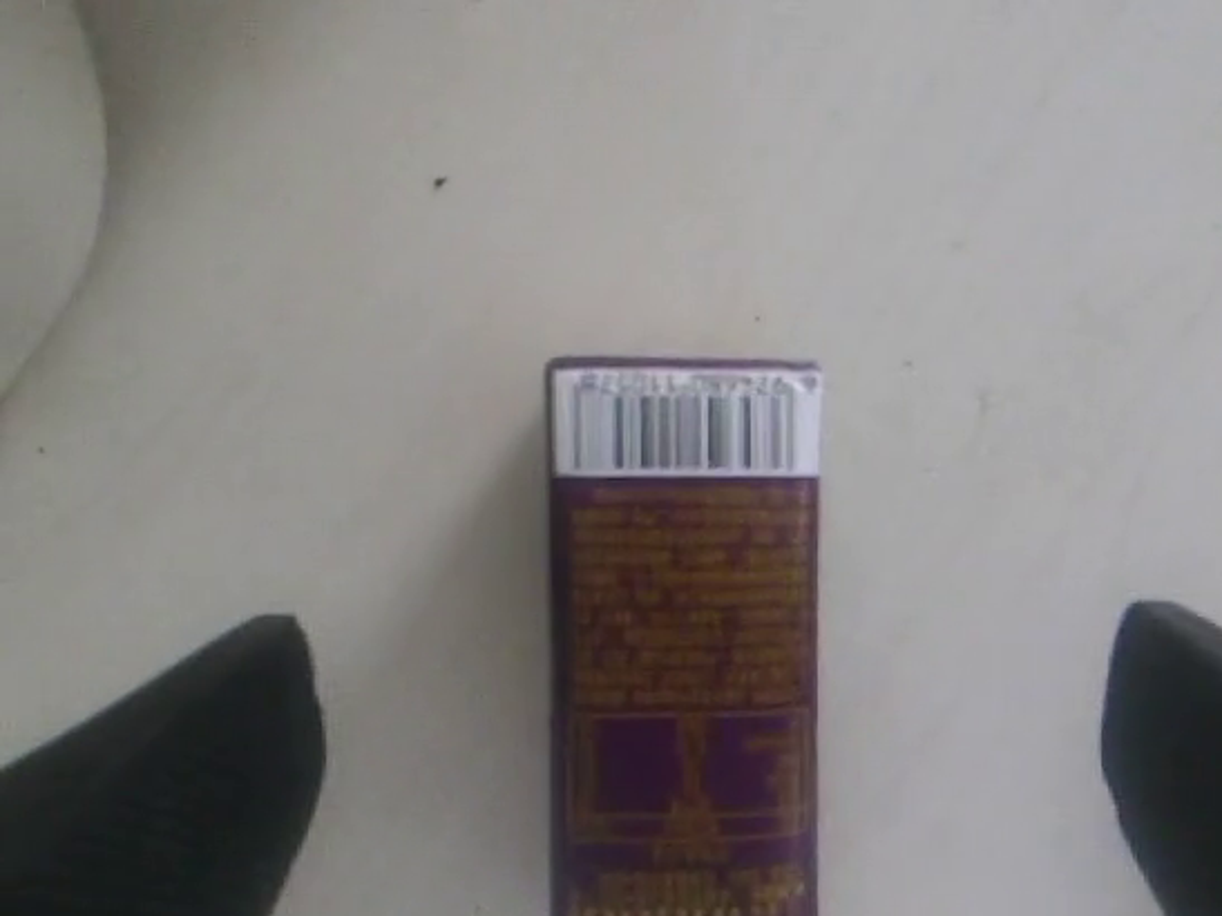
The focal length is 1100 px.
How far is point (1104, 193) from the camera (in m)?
0.182
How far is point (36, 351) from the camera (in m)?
0.172
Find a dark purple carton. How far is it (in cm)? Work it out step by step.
Location: (682, 459)
Opposite edges: (555, 714), (814, 714)
Apparent span = 814 - 555 = 259 px
Physical span ≈ 2.9 cm
Depth = focal length · physical span / apparent span = 1100 · 2.9 / 259 = 12.3 cm
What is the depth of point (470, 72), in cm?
17.4
